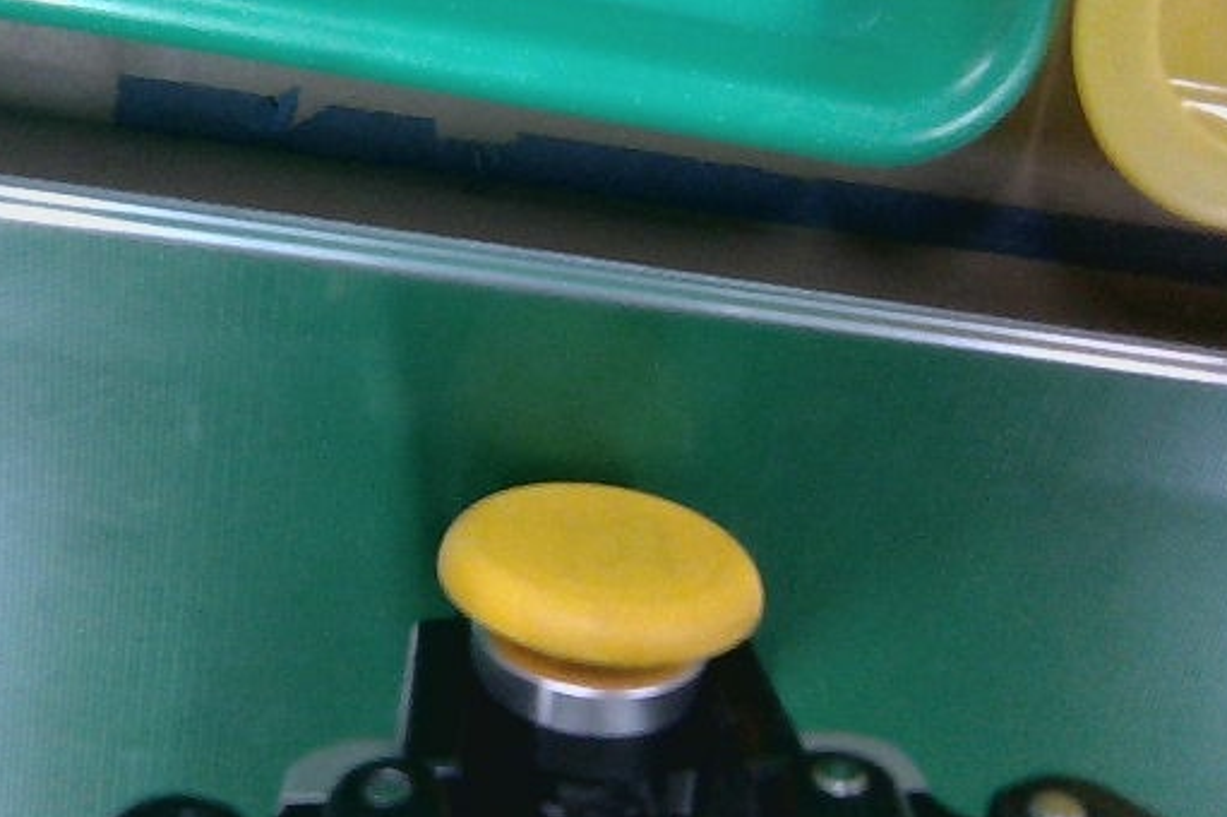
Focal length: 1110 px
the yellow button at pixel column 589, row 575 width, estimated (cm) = 4.0
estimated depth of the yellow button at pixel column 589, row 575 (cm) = 13.5
